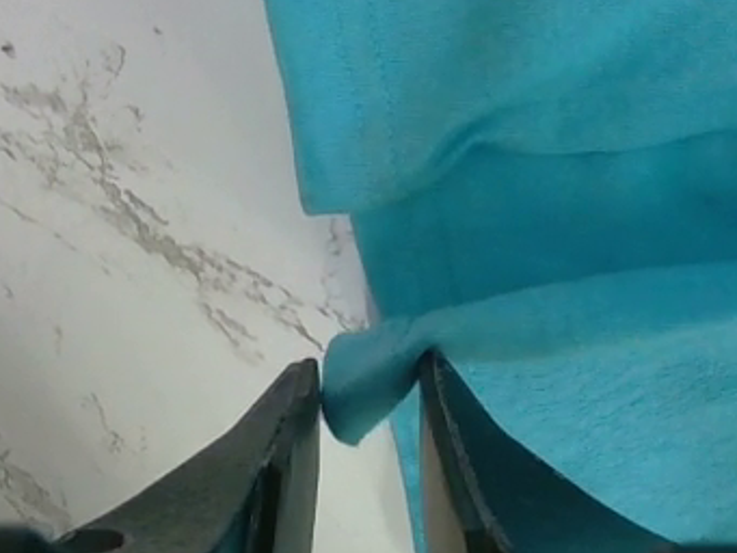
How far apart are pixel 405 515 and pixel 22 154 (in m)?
0.12

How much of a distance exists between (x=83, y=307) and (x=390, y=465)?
0.08 m

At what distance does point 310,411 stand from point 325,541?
8.8cm

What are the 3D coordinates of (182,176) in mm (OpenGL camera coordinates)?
(-39, 21, -178)

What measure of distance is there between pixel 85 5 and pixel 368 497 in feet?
0.41

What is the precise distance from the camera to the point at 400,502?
201mm

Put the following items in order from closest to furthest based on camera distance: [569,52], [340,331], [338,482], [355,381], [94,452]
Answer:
[569,52] < [355,381] < [340,331] < [338,482] < [94,452]

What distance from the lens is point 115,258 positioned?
7.62 inches

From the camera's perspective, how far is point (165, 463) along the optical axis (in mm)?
220

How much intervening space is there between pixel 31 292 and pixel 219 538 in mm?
151

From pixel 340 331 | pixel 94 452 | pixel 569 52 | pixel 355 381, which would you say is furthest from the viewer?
pixel 94 452

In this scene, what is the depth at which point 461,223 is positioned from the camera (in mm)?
158

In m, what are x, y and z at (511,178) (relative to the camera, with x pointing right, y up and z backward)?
(0.026, 0.018, -0.152)

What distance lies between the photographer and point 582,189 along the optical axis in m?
0.15

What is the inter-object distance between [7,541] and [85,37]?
5.83 inches

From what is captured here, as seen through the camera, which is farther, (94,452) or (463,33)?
(94,452)

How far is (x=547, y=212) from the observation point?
15.2cm

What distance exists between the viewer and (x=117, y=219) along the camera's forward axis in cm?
18.8

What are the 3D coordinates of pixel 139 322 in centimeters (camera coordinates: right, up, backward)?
(-5.4, -1.1, -20.1)

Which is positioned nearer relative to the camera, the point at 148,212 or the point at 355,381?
the point at 355,381

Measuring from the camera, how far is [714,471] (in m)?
0.17

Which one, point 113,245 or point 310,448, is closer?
point 310,448

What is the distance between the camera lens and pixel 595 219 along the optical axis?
0.493ft
